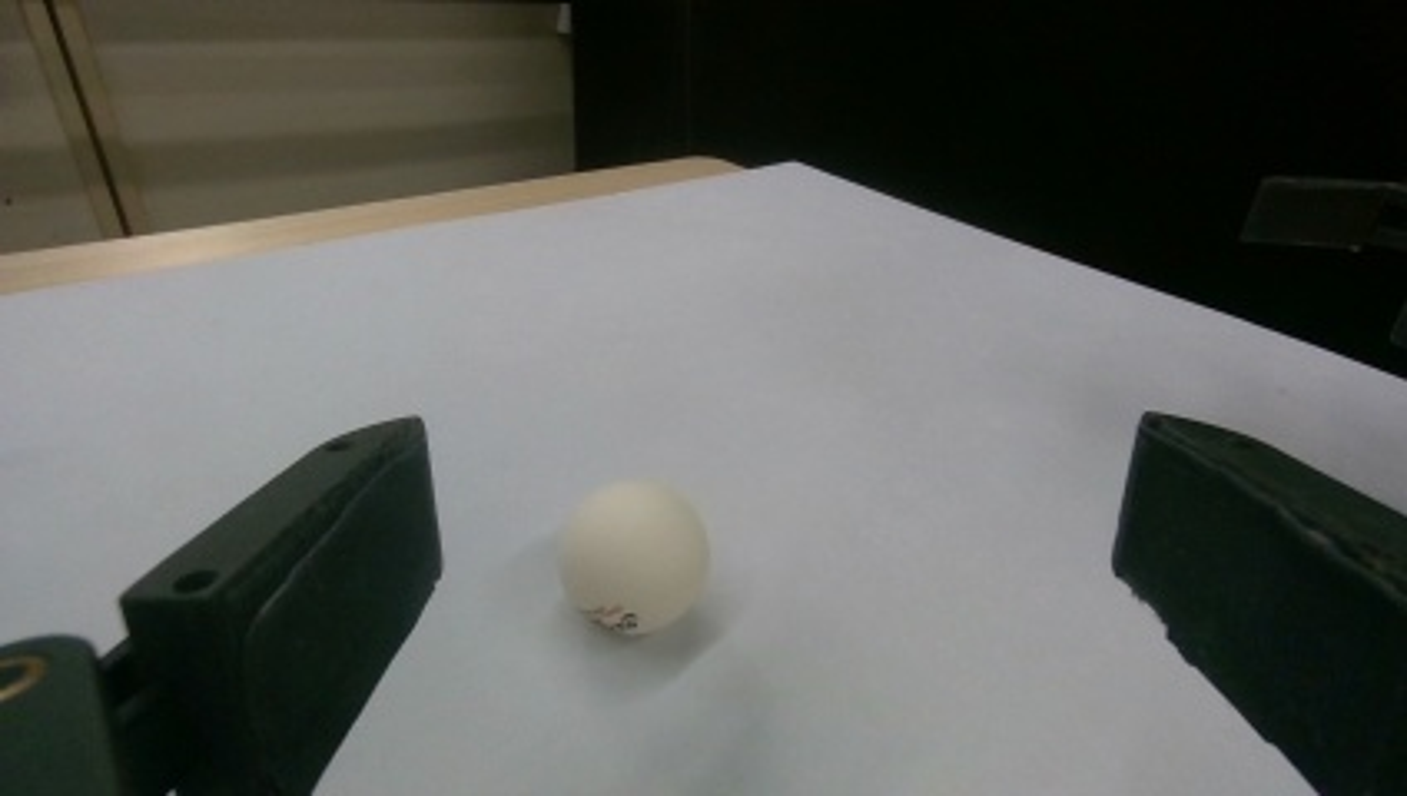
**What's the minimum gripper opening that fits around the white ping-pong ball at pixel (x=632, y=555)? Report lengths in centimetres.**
3.8 cm

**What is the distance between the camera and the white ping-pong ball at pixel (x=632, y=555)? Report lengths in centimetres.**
17.6 cm

